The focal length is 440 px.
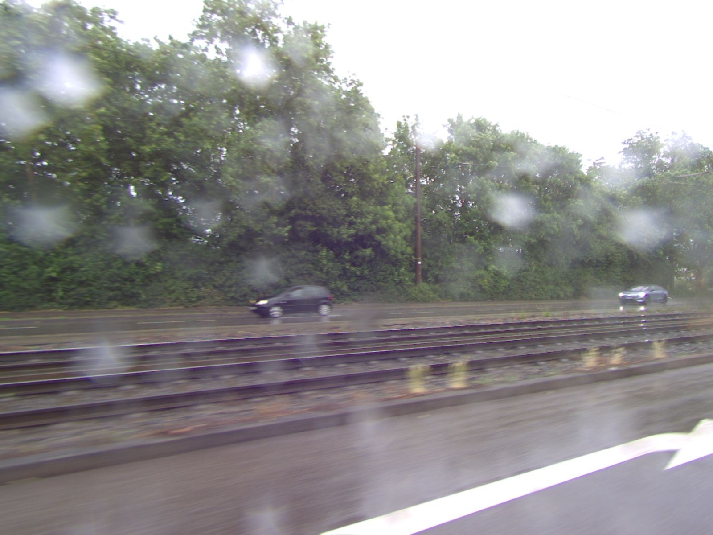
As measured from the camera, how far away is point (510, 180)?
128 feet

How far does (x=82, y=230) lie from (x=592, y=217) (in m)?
39.5

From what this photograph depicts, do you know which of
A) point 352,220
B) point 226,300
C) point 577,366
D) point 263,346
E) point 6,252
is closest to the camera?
point 577,366

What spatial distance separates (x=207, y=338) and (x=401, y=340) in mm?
4225

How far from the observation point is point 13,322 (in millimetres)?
17134

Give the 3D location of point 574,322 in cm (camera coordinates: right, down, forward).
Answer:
(695, 167, 1414)

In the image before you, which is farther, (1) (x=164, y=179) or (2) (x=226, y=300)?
(2) (x=226, y=300)

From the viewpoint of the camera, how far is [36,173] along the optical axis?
23.5 m

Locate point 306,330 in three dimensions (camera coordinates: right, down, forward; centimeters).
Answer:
(-132, 160, 1159)

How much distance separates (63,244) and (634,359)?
23638 millimetres

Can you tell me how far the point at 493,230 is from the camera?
128 ft

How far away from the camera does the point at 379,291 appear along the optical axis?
3061 cm

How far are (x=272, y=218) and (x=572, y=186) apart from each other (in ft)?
94.5

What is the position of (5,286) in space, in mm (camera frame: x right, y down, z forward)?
(-16064, 818, 19696)

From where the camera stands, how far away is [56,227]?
20.7 meters

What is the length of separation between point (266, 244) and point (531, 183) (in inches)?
995

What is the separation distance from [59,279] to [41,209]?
3344 millimetres

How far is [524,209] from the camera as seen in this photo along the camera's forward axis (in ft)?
132

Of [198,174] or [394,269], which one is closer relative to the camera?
[198,174]

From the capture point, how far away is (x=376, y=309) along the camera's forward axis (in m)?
30.4

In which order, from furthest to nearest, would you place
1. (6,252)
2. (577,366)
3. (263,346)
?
(6,252) → (263,346) → (577,366)

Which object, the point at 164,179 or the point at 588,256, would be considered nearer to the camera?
the point at 164,179

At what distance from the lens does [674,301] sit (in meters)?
23.7
